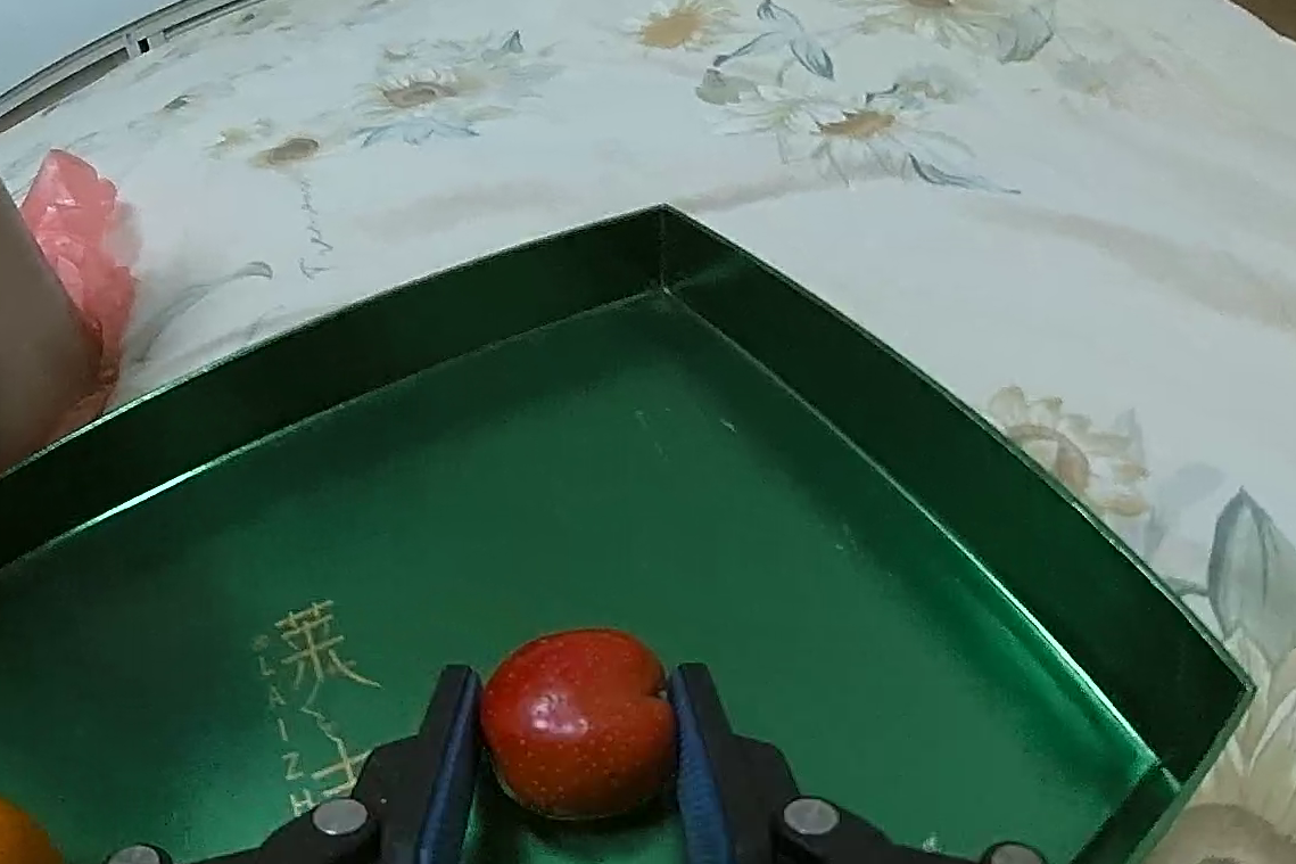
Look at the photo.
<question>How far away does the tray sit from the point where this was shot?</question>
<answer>Depth: 6.2 inches.</answer>
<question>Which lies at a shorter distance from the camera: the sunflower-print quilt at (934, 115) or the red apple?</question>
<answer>Going with the red apple.</answer>
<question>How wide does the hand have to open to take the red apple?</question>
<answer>The red apple: about 1.2 inches.</answer>
